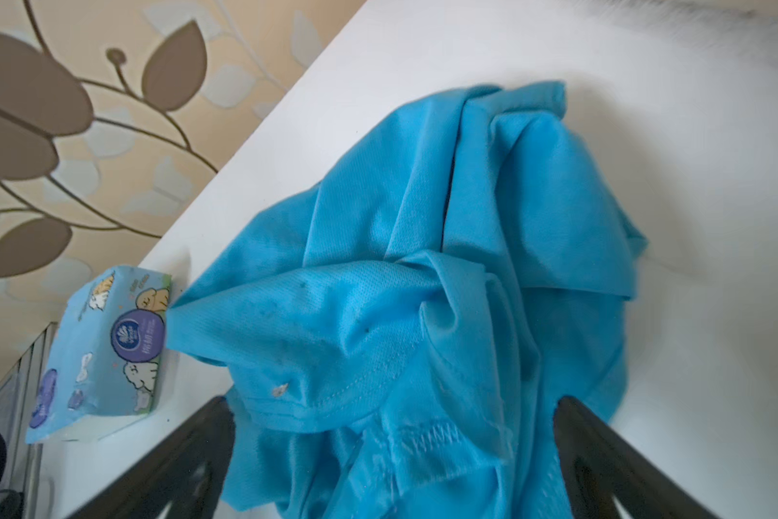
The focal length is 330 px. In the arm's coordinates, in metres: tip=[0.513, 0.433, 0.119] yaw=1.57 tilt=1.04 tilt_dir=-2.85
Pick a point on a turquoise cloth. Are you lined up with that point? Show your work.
Turquoise cloth: at (406, 308)
Where the gripper would land if it went straight down: (475, 416)
Offset right in the picture ≈ -0.014 m
Offset up in the picture ≈ 0.043 m
Picture right, in the arm's axes = (cos(yaw), sin(yaw)) = (cos(1.57), sin(1.57)) = (0.001, 1.000)
Picture up, in the arm's axes = (-sin(yaw), cos(yaw)) = (-1.000, 0.001)
Move = offset right × picture right + offset up × picture up = -0.014 × (0.001, 1.000) + 0.043 × (-1.000, 0.001) = (-0.043, -0.014) m
Target = tip + move = (0.513, 0.433) + (-0.043, -0.014) = (0.470, 0.419) m
Length of the move = √((-0.043)² + (-0.014)²) = 0.045 m
Lined up (within 0.02 m)? 0.045 ≥ 0.02, so no
